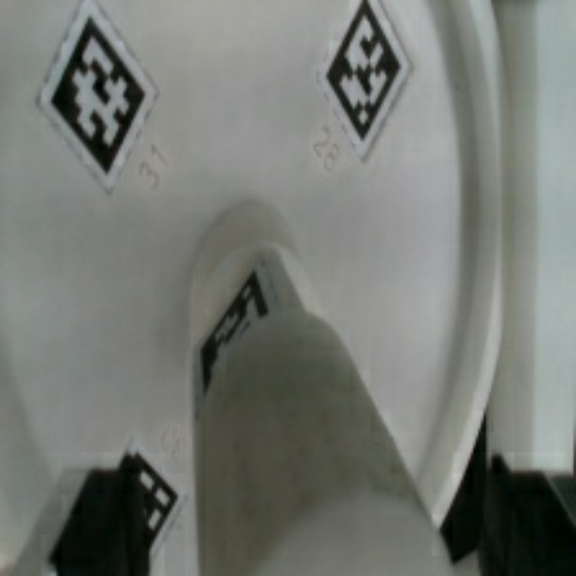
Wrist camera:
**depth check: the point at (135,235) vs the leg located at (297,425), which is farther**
point at (135,235)

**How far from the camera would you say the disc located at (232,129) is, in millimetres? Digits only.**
141

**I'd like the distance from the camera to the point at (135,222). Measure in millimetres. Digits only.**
140

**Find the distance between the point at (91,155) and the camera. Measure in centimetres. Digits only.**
13.3

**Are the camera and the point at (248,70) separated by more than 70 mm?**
yep

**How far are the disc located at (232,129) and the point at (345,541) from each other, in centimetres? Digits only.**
10.0

